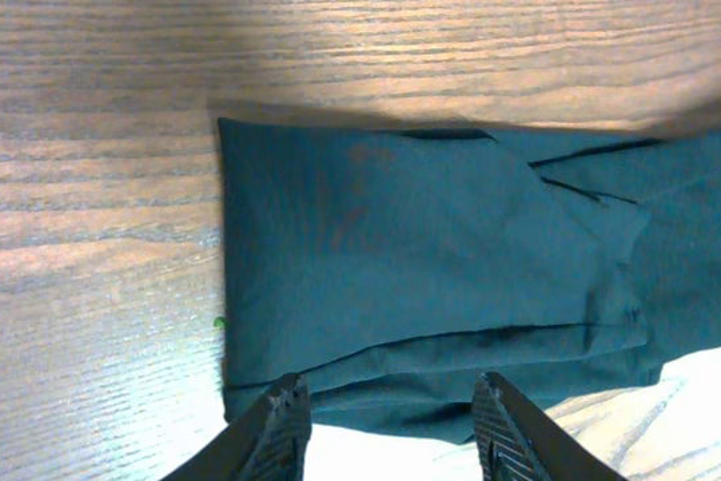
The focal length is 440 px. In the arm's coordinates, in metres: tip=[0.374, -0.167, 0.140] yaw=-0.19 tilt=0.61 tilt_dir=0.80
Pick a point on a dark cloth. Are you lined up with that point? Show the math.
Dark cloth: pixel (435, 265)
Where the gripper would land if it went straight down: (294, 316)
Gap right in the picture: about 0.081 m
Gap up in the picture: about 0.028 m
Picture right, in the arm's axes = (cos(yaw), sin(yaw)) = (cos(-0.19), sin(-0.19)) = (0.982, -0.189)
Picture up, in the arm's axes = (-sin(yaw), cos(yaw)) = (0.189, 0.982)
Move = gap right * picture right + gap up * picture up = 0.081 * (0.982, -0.189) + 0.028 * (0.189, 0.982) = (0.085, 0.012) m
Target = tip + move = (0.374, -0.167) + (0.085, 0.012) = (0.459, -0.155) m
Distance to move = sqrt(0.085^2 + 0.012^2) = 0.086 m
Lined up (within 0.02 m)? 0.086 >= 0.02, so no
